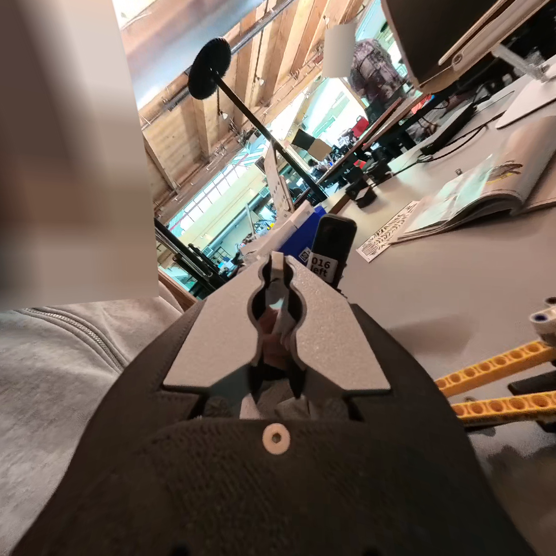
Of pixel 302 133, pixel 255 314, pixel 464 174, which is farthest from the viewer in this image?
pixel 302 133

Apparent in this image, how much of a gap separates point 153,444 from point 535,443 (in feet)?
0.604

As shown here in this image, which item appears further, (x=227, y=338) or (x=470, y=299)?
(x=470, y=299)

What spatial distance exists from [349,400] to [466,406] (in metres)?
0.104

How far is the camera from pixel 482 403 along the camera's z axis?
0.388 feet

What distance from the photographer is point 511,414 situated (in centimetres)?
10.9

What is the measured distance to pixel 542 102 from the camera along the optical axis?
0.356m

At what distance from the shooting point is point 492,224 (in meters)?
0.259

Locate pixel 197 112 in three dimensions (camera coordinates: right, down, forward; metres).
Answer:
(-1.571, -3.247, 4.576)

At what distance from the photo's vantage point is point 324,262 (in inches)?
11.32

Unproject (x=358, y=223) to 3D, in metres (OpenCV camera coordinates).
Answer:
(0.221, -0.151, 0.644)

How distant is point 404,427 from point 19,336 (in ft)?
0.876

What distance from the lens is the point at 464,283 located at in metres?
0.229

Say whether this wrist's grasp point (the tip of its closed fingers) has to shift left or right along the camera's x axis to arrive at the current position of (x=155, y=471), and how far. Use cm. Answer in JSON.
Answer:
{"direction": "left", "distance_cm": 2.4}

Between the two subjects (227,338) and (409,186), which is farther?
(409,186)

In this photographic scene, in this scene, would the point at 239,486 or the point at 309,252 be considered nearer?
the point at 239,486

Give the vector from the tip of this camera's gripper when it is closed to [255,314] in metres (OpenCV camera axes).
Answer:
(-0.010, 0.031, -0.049)

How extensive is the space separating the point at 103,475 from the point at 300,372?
5.0cm

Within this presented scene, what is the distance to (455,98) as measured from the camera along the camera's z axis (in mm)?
3543

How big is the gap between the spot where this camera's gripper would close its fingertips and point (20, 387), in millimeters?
201

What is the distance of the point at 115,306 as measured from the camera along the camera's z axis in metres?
0.278

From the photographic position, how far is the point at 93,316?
0.783ft

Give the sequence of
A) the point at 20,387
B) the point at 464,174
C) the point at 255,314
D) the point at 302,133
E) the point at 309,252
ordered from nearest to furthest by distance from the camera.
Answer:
the point at 255,314, the point at 20,387, the point at 464,174, the point at 309,252, the point at 302,133

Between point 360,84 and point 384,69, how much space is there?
0.265 metres

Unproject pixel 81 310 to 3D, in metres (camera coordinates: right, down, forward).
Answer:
(-0.196, 0.032, 0.233)

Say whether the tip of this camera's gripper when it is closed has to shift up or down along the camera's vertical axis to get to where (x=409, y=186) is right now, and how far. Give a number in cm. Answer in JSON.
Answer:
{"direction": "up", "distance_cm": 20.2}

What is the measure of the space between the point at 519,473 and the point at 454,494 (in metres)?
0.134
